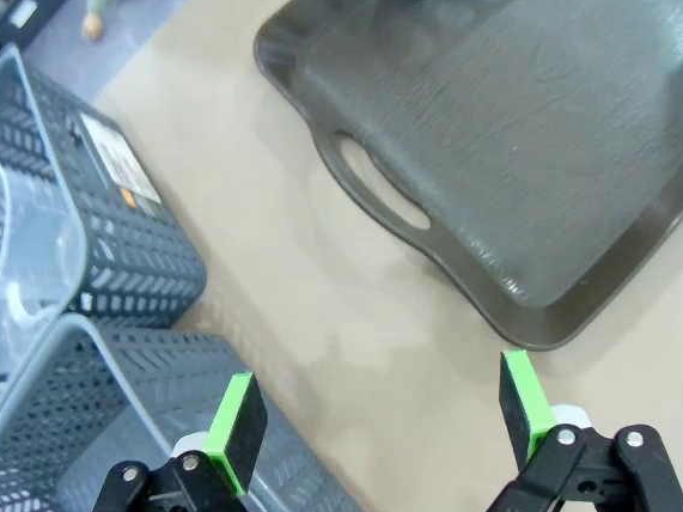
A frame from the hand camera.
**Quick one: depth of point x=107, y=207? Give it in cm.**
22.6 centimetres.

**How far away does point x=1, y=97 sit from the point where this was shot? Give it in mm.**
253 millimetres.

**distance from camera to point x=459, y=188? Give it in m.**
0.260 metres.

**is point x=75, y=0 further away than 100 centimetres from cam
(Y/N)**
Y.

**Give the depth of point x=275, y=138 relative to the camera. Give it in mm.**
303 millimetres.

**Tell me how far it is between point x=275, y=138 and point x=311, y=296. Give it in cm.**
11.6 centimetres.

